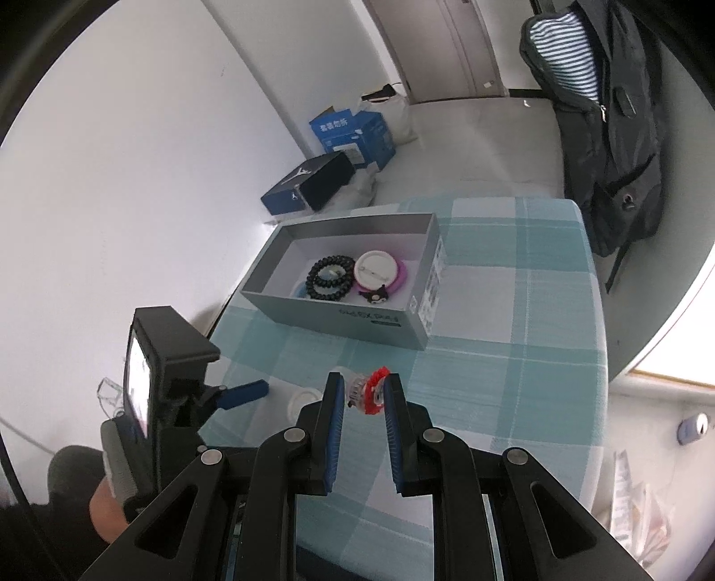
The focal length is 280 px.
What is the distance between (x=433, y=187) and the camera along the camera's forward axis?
105.5 centimetres

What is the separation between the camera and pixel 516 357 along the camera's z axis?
0.183 meters

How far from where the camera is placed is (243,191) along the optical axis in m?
0.999

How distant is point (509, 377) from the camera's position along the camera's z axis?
0.582 feet

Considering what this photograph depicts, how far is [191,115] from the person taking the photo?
702mm

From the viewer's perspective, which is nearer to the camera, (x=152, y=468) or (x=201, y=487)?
(x=201, y=487)

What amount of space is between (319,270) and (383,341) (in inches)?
4.59

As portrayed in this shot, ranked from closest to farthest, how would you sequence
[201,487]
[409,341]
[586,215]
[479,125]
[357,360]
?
[201,487] < [409,341] < [357,360] < [586,215] < [479,125]

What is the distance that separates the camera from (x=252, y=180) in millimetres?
1021

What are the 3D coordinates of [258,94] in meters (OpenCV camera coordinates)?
(-0.485, -0.979, 0.894)

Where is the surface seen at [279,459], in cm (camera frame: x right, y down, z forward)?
(-2.4, 4.2, 6.6)

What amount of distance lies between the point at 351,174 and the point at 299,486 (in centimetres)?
122.9

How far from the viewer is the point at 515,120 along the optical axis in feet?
3.912

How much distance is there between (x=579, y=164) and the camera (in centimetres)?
26.6

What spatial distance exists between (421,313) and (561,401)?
0.125 meters

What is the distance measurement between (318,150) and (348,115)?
29.7cm

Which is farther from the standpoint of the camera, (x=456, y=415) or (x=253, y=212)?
(x=253, y=212)

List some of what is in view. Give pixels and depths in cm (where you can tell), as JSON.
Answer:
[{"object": "small dark figure charm", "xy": [376, 297], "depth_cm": 25.4}, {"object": "black bead bracelet", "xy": [329, 277]}]
